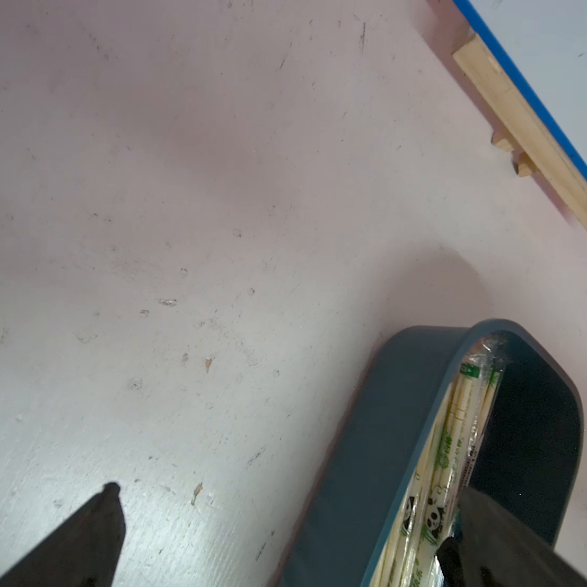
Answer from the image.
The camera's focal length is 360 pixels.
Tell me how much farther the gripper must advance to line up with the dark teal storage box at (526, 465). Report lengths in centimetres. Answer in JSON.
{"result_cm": 12.8}

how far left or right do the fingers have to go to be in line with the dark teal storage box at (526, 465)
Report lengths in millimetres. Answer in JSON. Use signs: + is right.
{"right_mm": 181}

